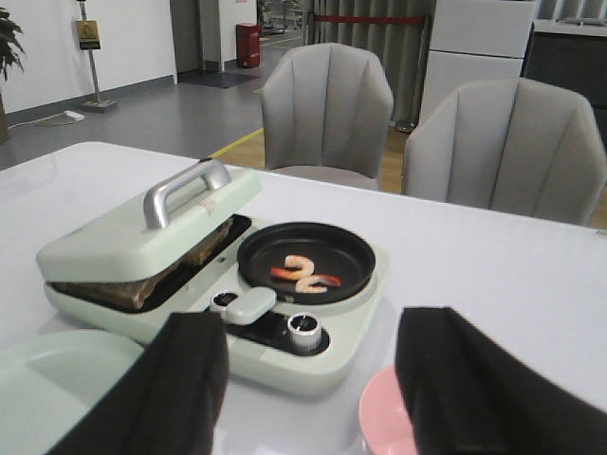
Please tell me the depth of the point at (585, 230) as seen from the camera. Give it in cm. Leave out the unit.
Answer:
80.8
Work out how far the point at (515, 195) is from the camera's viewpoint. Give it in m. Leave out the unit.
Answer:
1.242
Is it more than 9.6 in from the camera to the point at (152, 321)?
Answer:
yes
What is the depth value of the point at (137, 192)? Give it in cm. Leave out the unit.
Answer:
87.7
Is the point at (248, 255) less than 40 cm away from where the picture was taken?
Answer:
no
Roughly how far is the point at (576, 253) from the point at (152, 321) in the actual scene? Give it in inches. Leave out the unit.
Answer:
25.2
